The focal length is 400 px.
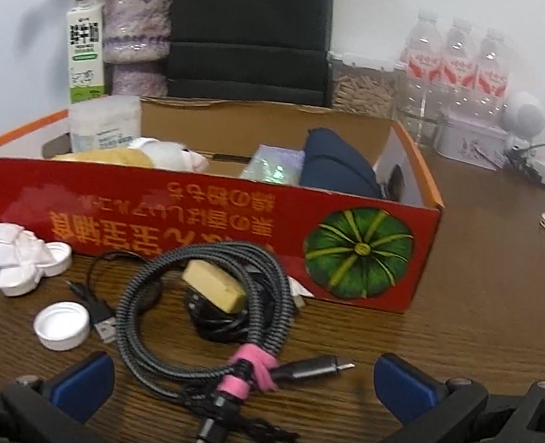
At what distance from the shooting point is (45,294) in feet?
0.703

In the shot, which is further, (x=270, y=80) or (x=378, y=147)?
(x=270, y=80)

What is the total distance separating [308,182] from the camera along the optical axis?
25.7cm

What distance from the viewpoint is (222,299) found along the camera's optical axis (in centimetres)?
18.7

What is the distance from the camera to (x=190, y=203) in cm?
21.6

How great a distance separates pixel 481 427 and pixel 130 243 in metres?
0.216

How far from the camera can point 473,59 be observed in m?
0.575

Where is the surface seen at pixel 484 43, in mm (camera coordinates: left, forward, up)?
(-365, 570, 312)

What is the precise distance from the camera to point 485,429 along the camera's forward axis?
76 mm

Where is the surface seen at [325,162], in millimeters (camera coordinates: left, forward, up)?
(-35, 266, 40)

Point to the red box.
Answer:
(191,217)

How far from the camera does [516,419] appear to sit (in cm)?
6.6

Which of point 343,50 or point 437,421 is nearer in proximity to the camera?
point 437,421

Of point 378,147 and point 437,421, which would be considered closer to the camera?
point 437,421

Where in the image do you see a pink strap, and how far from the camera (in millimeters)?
(255,358), 160 millimeters

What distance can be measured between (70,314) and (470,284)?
26.4 centimetres

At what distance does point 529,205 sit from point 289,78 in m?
0.385

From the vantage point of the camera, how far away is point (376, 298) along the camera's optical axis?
22.4cm

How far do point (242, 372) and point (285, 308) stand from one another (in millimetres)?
38
